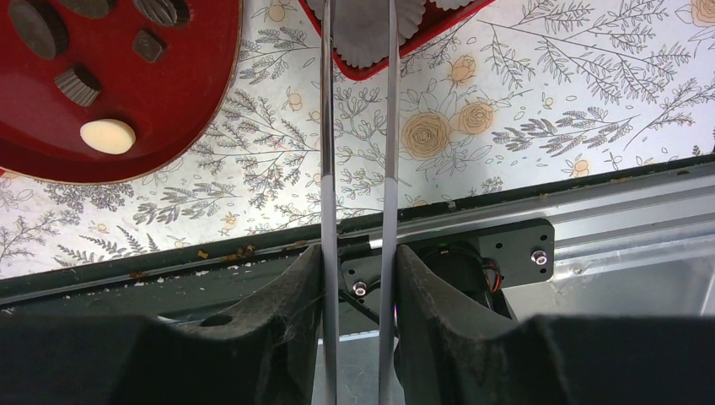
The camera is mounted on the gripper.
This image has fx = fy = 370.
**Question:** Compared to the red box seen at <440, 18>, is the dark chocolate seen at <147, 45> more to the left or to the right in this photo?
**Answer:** Left.

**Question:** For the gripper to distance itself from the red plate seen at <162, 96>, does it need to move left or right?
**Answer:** Right.

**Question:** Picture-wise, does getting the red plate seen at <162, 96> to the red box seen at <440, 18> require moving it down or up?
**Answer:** Up.

